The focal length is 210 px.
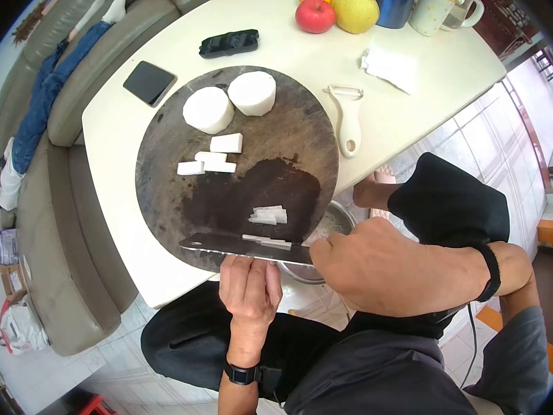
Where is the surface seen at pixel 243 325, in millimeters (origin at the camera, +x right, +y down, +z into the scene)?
(-46, 160, 257)

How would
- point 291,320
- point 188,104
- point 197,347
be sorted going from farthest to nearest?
point 291,320 → point 197,347 → point 188,104

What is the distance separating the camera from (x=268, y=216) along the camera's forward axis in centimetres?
26.0

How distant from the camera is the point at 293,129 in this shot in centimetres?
26.8

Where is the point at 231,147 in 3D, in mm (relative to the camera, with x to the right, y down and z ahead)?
(-57, -77, 262)

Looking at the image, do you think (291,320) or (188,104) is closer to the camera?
(188,104)

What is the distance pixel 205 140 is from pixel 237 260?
17.3 cm

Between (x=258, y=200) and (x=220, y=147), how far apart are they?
87 mm

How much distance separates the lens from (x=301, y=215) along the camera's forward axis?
0.263 meters

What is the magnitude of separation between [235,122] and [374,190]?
0.382 metres

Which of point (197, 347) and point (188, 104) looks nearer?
point (188, 104)

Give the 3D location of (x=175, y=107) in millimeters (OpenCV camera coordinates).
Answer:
(-161, -163, 286)

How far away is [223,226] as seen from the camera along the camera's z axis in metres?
0.277

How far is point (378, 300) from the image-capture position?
5.20 inches

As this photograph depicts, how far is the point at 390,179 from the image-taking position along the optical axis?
693mm

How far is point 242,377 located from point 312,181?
306 mm

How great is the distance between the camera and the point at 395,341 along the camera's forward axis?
0.268 m

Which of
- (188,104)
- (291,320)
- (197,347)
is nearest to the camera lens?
(188,104)

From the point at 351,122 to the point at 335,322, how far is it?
42.4 centimetres

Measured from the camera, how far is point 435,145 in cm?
69.0

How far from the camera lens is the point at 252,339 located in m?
0.259

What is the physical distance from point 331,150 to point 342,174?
0.053 metres
